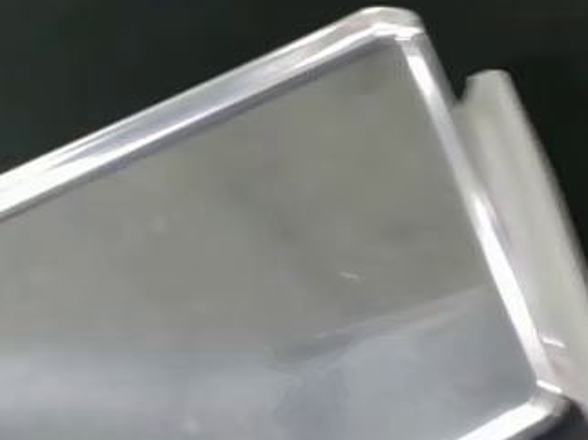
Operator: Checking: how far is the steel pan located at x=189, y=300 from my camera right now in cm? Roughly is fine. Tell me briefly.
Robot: 32cm from the camera.
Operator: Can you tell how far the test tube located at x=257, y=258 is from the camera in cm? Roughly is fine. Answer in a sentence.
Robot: This photo doesn't show any test tube.
